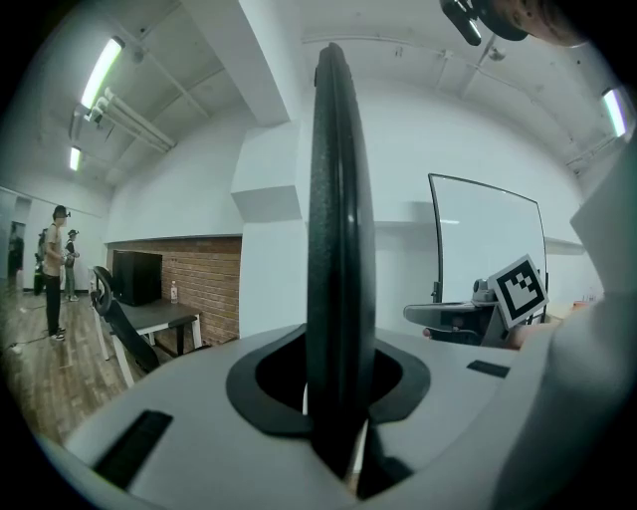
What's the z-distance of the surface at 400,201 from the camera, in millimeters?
Around 812 mm.
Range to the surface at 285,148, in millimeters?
Close to 759 mm.
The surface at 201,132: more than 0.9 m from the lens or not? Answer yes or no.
Yes
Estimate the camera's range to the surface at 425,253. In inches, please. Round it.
I'd estimate 35 in.
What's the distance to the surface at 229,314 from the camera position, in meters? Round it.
Maybe 1.09 m.
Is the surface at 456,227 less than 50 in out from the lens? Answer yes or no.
Yes
